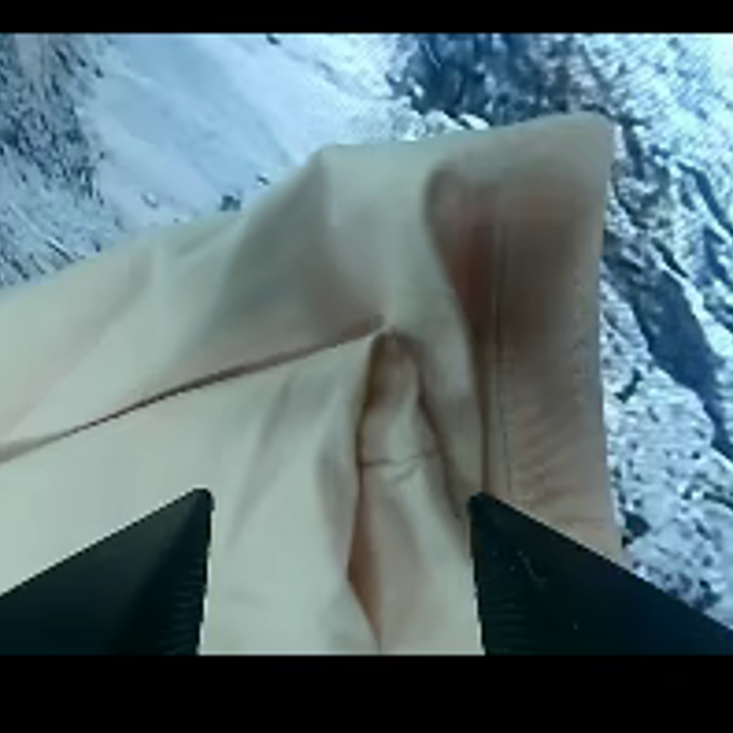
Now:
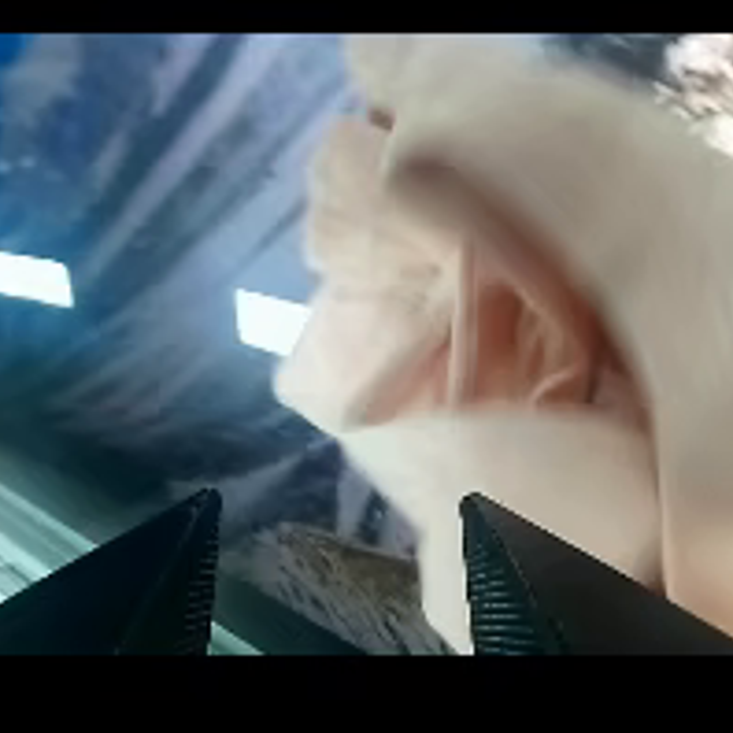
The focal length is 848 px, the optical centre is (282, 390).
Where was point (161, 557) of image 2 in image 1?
on the gripper
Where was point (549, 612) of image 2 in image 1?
on the gripper
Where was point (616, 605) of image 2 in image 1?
on the gripper
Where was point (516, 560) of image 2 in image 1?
on the gripper
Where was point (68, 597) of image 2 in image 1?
on the gripper
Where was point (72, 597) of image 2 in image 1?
on the gripper
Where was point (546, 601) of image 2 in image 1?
on the gripper
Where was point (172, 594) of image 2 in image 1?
on the gripper
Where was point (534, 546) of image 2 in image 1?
on the gripper
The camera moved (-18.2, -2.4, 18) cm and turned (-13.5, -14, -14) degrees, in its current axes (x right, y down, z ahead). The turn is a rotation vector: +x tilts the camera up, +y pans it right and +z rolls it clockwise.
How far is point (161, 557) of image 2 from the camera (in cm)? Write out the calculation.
Same point in image 1: it moves with the camera, so can't triangulate
Depth ≈ 13.0 cm
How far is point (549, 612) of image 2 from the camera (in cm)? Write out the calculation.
Same point in image 1: it moves with the camera, so can't triangulate
Depth ≈ 12.2 cm
